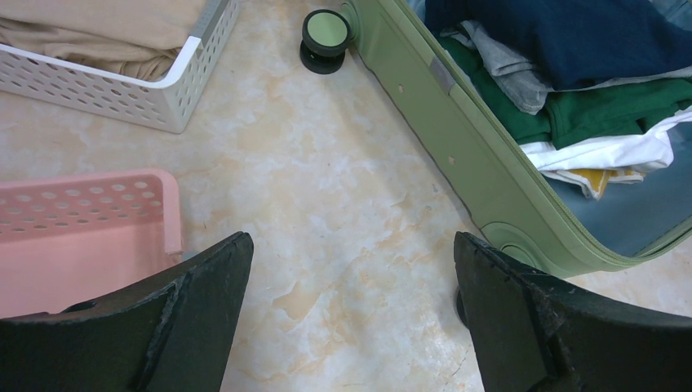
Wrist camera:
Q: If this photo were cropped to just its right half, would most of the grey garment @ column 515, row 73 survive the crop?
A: Yes
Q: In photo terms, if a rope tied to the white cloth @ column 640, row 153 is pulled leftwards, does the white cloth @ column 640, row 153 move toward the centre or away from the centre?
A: Toward the centre
